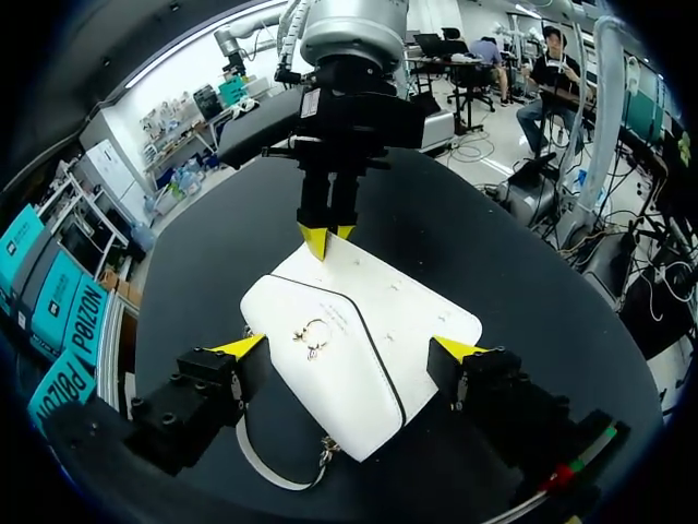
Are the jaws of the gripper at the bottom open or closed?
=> Open, spread wide apart.
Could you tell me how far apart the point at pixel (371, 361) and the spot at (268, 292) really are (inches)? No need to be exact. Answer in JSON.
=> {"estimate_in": 5}
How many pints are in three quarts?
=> There are six pints in three quarts.
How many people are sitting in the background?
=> Two.
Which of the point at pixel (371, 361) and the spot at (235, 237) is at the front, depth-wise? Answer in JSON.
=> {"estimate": "point at pixel (371, 361)"}
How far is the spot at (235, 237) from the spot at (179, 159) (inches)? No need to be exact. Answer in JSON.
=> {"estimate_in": 173}
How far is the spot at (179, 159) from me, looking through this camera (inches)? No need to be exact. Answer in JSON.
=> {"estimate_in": 123}
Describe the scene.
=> A wide-angle view shows a dark table with a white bag or pouch lying on it, with black grippers with yellow tips around it. A robot arm reaches in from the top. Behind it is a cluttered lab with desks, cables, shelves and teal boxes, and people sitting in the background.
